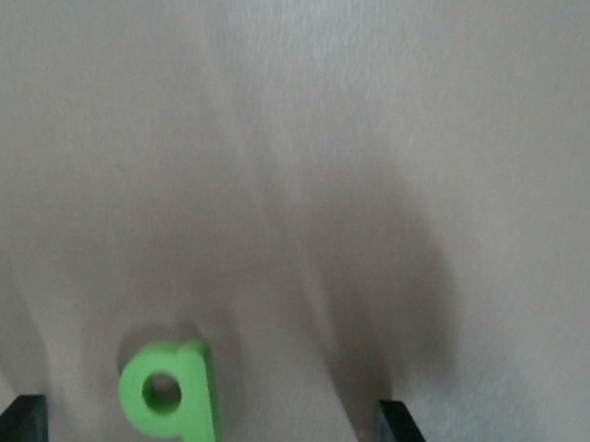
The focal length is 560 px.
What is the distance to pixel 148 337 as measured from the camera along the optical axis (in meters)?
0.149

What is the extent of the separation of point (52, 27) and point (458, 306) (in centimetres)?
12.7

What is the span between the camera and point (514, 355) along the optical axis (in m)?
0.149

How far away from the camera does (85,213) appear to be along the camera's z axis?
144mm

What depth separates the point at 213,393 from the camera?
0.147 metres

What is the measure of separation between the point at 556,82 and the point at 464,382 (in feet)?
0.259

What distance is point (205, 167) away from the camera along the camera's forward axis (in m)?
0.143

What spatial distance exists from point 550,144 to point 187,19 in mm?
95

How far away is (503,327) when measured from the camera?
0.148 metres

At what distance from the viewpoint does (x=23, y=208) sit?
144 millimetres

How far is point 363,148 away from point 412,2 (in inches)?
1.46

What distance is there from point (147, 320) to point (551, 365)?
0.106 m

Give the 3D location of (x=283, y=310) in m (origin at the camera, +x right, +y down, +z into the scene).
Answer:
(-0.003, 0.024, 0.148)

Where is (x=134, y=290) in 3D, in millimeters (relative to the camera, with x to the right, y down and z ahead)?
(-43, 19, 147)

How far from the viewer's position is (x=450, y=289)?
0.147 meters

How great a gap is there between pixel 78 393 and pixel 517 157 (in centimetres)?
13.2

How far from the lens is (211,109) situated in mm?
141

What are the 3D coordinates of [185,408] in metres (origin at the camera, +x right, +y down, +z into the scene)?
(-0.029, 0.049, 0.143)
